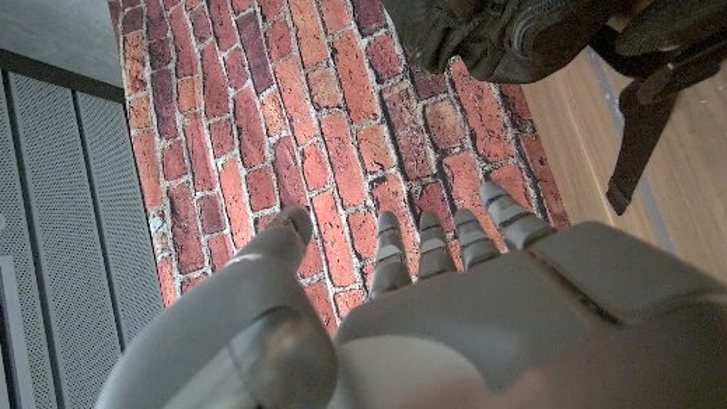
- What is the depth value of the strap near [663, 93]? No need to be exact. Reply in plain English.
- The z-distance from the camera to the strap near [663, 93] is 13 centimetres.
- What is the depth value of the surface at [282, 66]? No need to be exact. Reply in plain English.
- The z-distance from the camera to the surface at [282, 66] is 69 centimetres.
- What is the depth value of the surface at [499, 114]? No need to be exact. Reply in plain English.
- The z-distance from the camera to the surface at [499, 114] is 53 centimetres.
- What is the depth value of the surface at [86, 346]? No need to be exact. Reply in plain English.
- The z-distance from the camera to the surface at [86, 346] is 118 centimetres.
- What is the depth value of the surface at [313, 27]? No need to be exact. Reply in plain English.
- The z-distance from the camera to the surface at [313, 27] is 67 centimetres.
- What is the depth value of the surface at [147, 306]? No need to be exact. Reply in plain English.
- The z-distance from the camera to the surface at [147, 306] is 138 centimetres.
